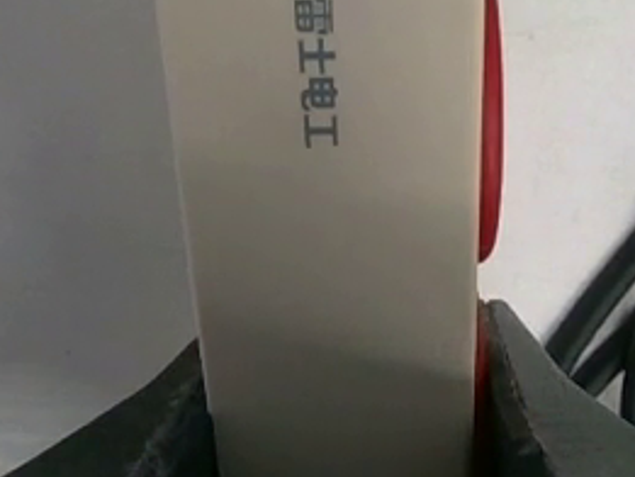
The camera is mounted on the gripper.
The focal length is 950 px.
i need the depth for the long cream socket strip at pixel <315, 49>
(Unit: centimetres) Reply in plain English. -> I'd say 8.1 cm.
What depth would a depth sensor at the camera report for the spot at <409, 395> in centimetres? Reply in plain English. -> Approximately 9.8 cm.
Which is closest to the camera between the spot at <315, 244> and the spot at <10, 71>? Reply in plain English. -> The spot at <315, 244> is closer to the camera.
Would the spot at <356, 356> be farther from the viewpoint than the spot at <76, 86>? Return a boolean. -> false
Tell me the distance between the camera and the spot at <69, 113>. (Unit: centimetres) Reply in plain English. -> I'd estimate 14.6 cm.
